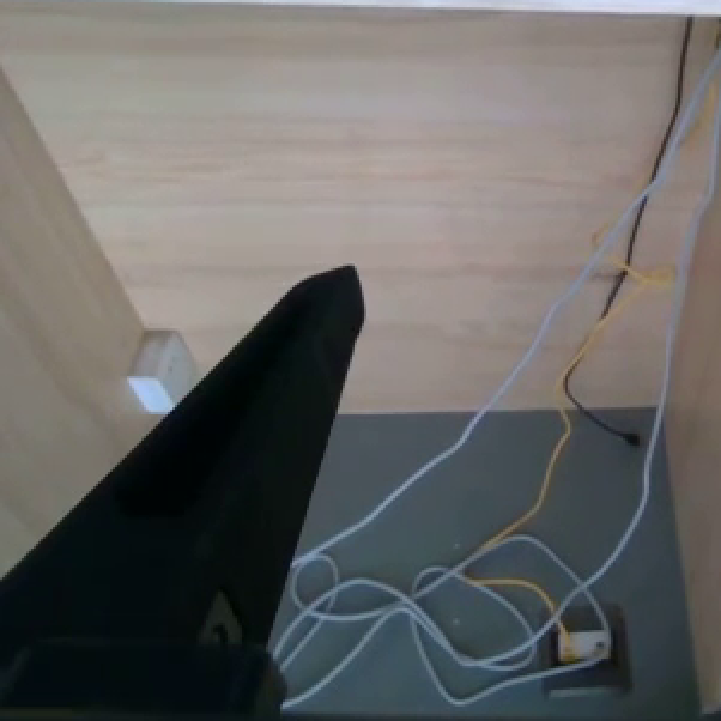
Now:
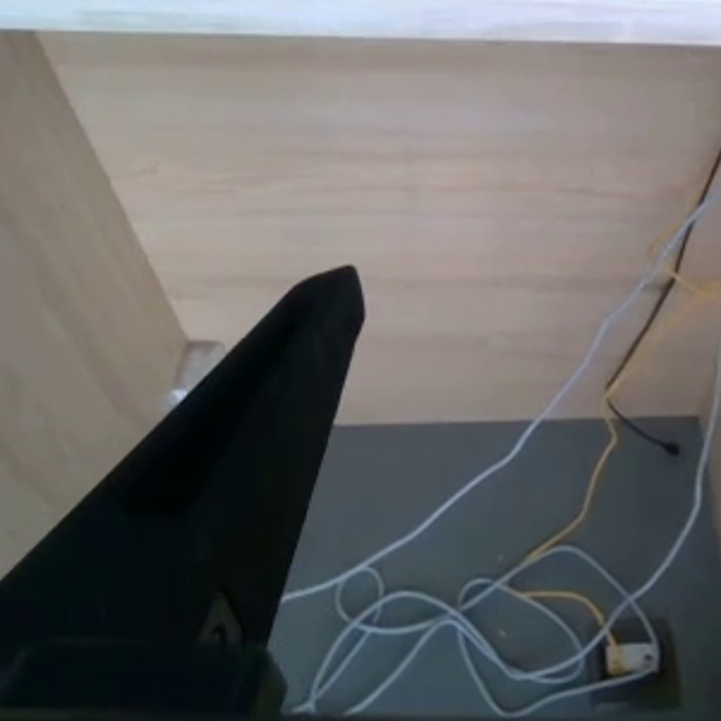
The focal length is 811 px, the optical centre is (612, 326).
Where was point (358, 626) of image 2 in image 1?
[311, 613]
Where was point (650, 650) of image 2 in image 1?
[602, 638]
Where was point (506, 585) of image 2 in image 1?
[461, 573]
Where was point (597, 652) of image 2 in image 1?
[548, 640]
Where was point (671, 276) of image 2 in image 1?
[622, 266]
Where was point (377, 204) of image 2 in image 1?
[325, 191]
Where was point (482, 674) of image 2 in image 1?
[433, 661]
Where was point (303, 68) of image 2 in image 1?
[243, 53]
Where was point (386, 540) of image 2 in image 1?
[343, 528]
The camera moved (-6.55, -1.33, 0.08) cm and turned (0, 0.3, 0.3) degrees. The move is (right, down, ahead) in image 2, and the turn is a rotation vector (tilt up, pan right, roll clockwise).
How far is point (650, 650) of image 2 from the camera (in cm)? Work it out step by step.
In image 1: (602, 638)
Lens distortion: small
Corrected for the turn = (602, 638) rotated by (0, -0.3, -0.3) degrees = (599, 638)
Shift in x = 599 - 650 = -51 px
Pixels from centre = 599 - 612 = -13 px
Depth = (focal length * move right - pixels from centre * move ahead) / shift = (811 * (-6.55) - (-13) * 0.08) / (-51) = (-5312.05 - (-1.04)) / (-51) = -5311.01 / (-51) = 104.1 cm
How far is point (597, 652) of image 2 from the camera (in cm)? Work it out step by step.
In image 1: (548, 640)
Lens distortion: small
Corrected for the turn = (548, 640) rotated by (0, -0.3, -0.3) degrees = (545, 640)
Shift in x = 545 - 597 = -52 px
Pixels from centre = 545 - 612 = -67 px
Depth = (focal length * move right - pixels from centre * move ahead) / shift = (811 * (-6.55) - (-67) * 0.08) / (-52) = (-5312.05 - (-5.36)) / (-52) = -5306.69 / (-52) = 102.1 cm
